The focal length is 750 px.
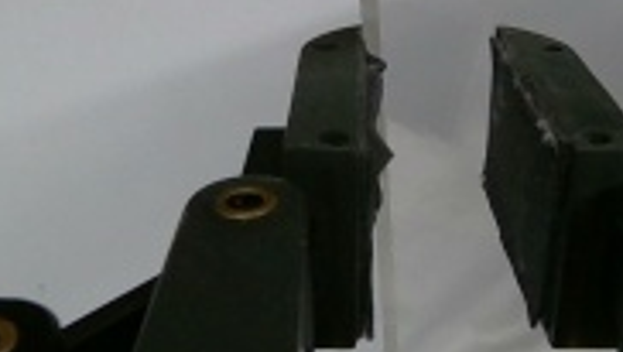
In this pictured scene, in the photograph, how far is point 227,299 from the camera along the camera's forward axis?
2.61 inches

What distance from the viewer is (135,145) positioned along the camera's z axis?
0.968ft

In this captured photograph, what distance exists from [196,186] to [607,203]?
224mm

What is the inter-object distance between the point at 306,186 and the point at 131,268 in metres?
0.203

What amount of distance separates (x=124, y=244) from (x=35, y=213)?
3.3 cm

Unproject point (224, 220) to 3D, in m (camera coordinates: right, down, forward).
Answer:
(-0.008, 0.004, 0.076)

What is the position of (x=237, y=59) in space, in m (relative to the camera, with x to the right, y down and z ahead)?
(-0.031, -0.050, 0.318)

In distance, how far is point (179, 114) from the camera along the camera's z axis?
30.3 cm

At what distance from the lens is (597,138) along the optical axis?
83mm

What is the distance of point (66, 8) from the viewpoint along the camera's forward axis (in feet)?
1.033

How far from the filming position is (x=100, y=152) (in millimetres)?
292

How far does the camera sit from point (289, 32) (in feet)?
1.075

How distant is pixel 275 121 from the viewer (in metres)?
0.309

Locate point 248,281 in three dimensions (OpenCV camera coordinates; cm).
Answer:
(-0.5, 0.9, 6.8)

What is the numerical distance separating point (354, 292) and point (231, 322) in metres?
0.029

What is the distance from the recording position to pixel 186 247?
0.073 m

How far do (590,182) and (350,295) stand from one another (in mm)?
31

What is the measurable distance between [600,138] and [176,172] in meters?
0.227
